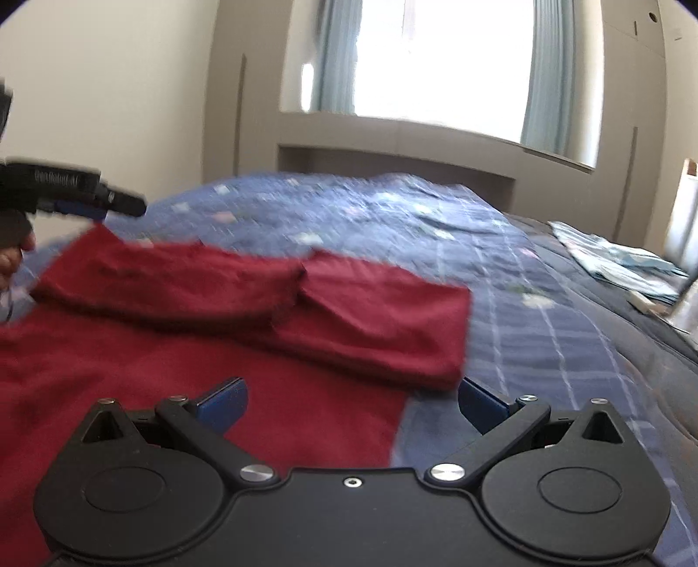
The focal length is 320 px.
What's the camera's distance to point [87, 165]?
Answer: 100 cm
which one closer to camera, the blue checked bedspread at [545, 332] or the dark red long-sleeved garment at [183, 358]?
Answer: The dark red long-sleeved garment
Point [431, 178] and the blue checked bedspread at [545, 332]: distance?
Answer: 165 cm
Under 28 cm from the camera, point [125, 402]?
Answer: Yes
